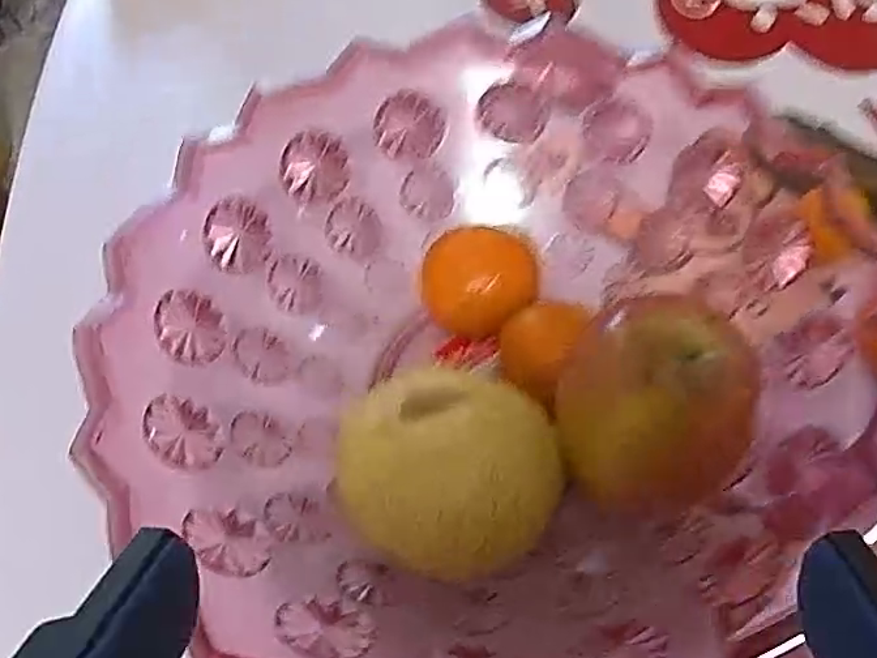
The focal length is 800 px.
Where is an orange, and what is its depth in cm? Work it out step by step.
Pixel: (475, 276)
Edge pixels: (420, 282), (538, 282)
Size in the image = 538 − 420 = 118 px
Physical size ≈ 4.3 cm
Depth = focal length × physical size / size in the image = 800 × 4.3 / 118 = 29.2 cm
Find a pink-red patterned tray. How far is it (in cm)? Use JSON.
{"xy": [257, 299], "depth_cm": 29.7}
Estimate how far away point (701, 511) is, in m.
0.25
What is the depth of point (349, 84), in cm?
31.5
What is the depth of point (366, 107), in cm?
32.0
